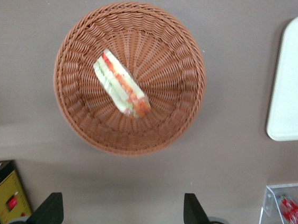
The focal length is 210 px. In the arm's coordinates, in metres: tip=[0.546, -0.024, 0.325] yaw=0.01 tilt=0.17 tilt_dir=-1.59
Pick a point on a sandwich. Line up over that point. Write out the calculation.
Sandwich: at (121, 85)
Where the gripper would land: (134, 106)
Error right in the image ~ -0.019 m
Error up in the image ~ 0.060 m
Image right, in the arm's axes = (cos(yaw), sin(yaw)) = (cos(0.01), sin(0.01)) = (1.000, 0.010)
Image up, in the arm's axes = (-sin(yaw), cos(yaw)) = (-0.010, 1.000)
Move = error right * image right + error up * image up = -0.019 * (1.000, 0.010) + 0.060 * (-0.010, 1.000) = (-0.020, 0.060) m
Target = tip + move = (0.546, -0.024) + (-0.020, 0.060) = (0.526, 0.036) m
Length of the move = sqrt((-0.020)**2 + 0.060**2) = 0.063 m
Lined up before moving (within 0.02 m)? 0.063 >= 0.02, so no
